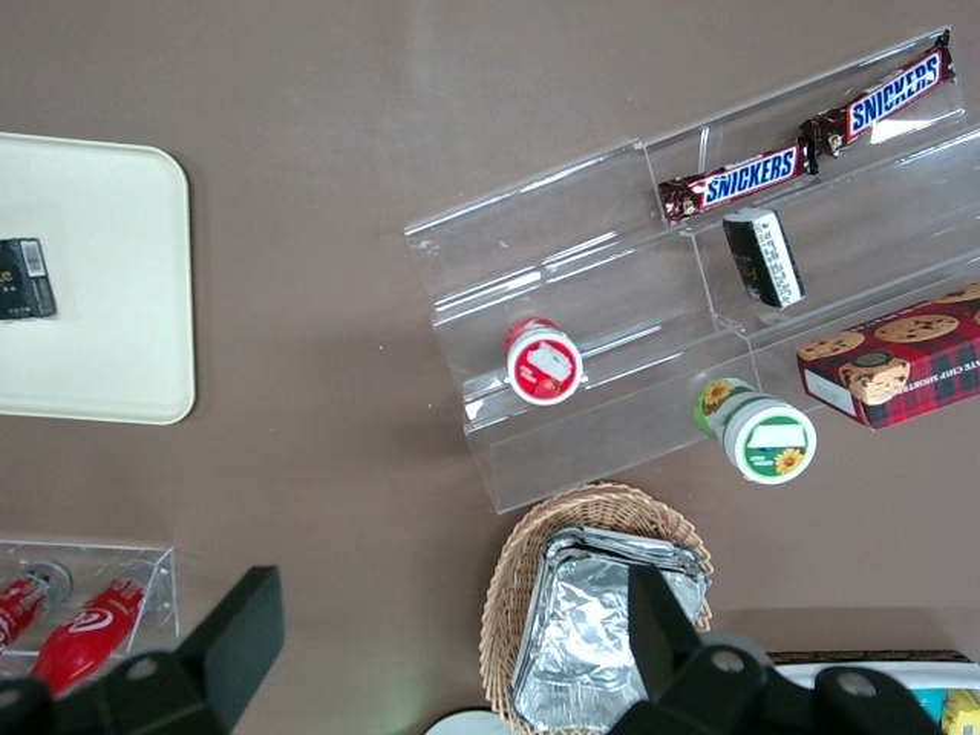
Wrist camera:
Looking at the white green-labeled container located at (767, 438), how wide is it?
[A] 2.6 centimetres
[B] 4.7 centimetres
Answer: [B] 4.7 centimetres
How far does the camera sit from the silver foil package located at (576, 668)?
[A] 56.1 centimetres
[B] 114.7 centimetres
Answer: [A] 56.1 centimetres
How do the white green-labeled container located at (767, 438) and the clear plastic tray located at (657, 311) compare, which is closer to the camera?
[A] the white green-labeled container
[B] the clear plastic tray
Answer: [A] the white green-labeled container
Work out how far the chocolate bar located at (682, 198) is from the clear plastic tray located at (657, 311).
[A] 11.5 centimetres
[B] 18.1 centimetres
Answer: [A] 11.5 centimetres
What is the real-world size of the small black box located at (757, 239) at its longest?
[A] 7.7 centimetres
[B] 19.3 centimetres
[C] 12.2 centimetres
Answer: [A] 7.7 centimetres
